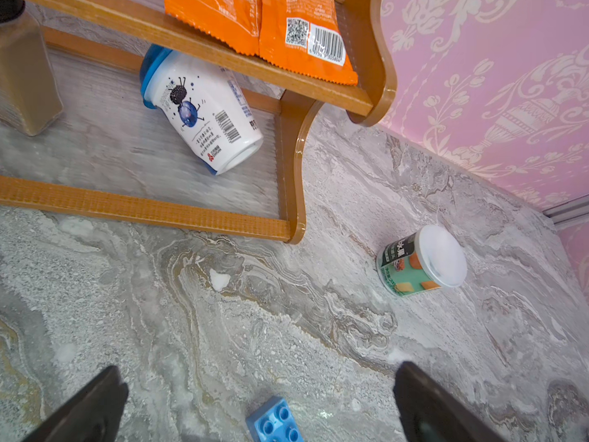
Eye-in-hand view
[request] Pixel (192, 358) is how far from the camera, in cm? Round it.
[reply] 23 centimetres
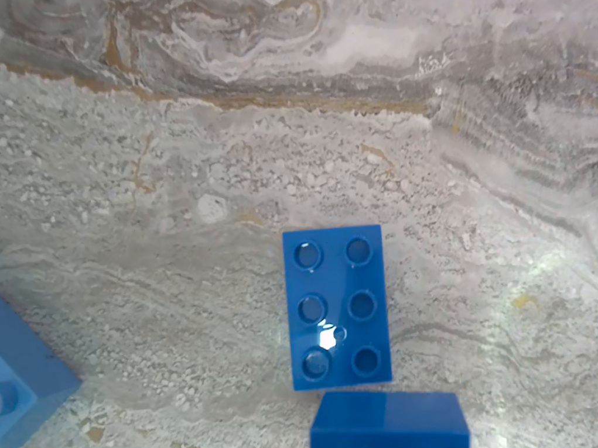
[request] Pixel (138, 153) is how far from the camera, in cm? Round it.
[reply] 16 centimetres
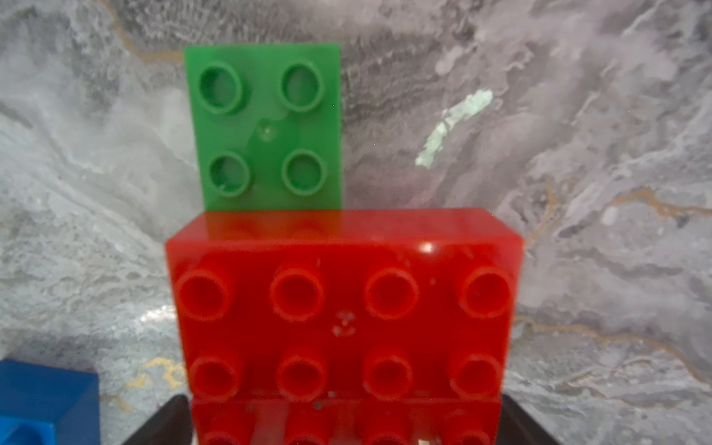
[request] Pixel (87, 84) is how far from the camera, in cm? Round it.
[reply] 8 centimetres
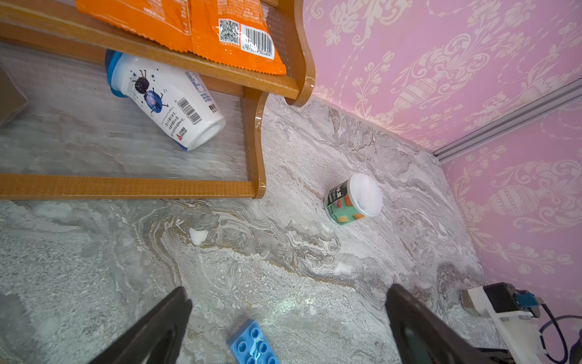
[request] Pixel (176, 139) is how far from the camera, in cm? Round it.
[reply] 23 centimetres
